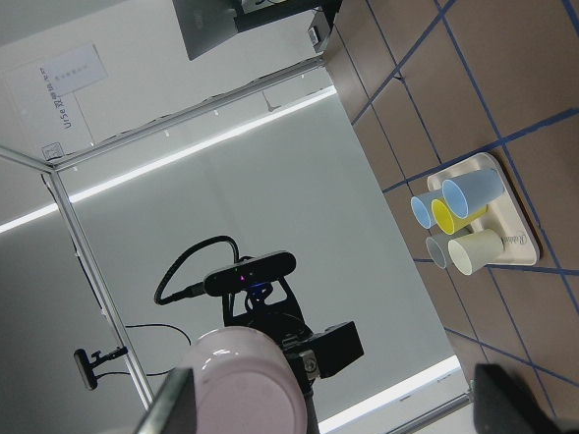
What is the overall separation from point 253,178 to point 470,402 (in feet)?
5.003

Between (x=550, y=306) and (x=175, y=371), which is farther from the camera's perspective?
(x=550, y=306)

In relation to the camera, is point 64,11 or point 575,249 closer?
point 575,249

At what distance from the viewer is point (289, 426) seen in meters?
0.219

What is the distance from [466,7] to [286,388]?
2.237ft

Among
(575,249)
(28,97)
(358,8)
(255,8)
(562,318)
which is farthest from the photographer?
(28,97)

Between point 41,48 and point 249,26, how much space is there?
185.6 centimetres

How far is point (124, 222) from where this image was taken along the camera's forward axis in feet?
7.953

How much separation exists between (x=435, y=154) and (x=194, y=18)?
696 millimetres

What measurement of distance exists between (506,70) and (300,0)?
0.695 meters

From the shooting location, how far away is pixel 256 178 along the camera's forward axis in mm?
2498

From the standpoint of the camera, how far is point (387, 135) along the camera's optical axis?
1214 millimetres

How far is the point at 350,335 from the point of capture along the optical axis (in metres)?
0.335

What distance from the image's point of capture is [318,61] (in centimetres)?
146.2

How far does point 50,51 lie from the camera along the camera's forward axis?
2.520 metres

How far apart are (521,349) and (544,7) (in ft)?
2.419

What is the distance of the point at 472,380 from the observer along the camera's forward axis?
1.396 metres

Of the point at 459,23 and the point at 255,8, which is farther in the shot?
the point at 255,8

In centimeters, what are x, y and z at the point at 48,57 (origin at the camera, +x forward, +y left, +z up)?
(251.6, 132.1, 87.7)

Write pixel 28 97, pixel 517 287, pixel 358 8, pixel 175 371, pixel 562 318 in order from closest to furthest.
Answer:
pixel 175 371, pixel 562 318, pixel 517 287, pixel 358 8, pixel 28 97

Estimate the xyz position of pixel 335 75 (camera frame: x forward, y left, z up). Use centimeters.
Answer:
(140.8, -14.3, 44.0)

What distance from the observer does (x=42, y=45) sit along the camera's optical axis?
8.261ft

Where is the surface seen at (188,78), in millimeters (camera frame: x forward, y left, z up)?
(2581, 570, 785)
